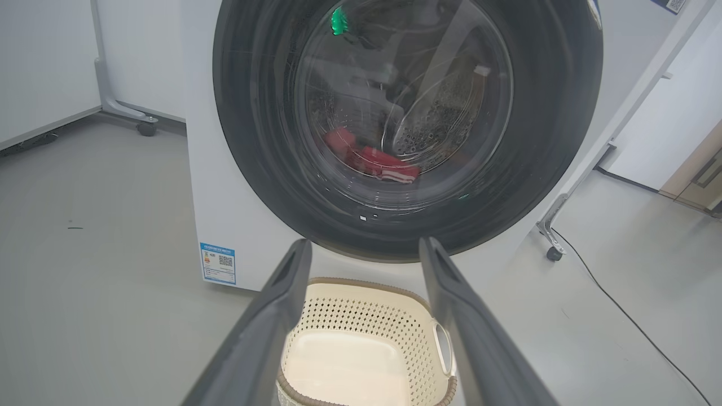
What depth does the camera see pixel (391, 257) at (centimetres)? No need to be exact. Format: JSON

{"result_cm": 46}

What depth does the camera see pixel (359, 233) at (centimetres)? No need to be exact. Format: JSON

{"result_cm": 46}

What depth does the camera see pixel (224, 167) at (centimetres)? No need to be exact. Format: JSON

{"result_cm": 44}

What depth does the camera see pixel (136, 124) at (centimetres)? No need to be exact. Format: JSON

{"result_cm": 94}

